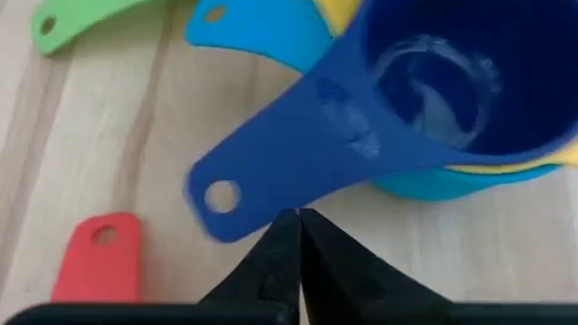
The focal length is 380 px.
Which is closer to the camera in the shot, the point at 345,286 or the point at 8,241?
the point at 345,286

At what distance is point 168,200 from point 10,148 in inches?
3.16

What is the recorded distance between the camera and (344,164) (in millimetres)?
105

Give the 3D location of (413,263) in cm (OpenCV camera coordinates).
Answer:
(4.9, 4.0, 15.7)

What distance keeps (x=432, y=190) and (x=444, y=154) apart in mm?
50

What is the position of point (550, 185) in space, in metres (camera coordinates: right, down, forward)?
(0.109, 0.010, 0.169)

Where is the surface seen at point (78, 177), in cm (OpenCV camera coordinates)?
(-9.3, 0.7, 16.3)

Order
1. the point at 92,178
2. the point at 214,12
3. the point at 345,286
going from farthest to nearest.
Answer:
the point at 92,178 > the point at 214,12 > the point at 345,286

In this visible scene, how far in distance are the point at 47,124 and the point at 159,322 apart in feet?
0.564

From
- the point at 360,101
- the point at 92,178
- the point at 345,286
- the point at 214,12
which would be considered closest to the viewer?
the point at 345,286

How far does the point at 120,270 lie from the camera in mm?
138

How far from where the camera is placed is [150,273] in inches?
5.96

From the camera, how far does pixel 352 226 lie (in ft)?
0.527

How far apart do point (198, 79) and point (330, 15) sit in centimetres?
8.2

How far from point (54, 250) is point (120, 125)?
0.060 metres

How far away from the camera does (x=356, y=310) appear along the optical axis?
0.199 ft

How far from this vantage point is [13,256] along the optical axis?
15.1 cm

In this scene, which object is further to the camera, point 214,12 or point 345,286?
point 214,12

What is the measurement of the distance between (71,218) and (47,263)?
20 millimetres

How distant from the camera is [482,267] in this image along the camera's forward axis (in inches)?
6.19

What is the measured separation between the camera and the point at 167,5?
193 mm

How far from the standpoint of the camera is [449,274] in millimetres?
156

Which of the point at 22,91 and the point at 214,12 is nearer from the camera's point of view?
the point at 214,12
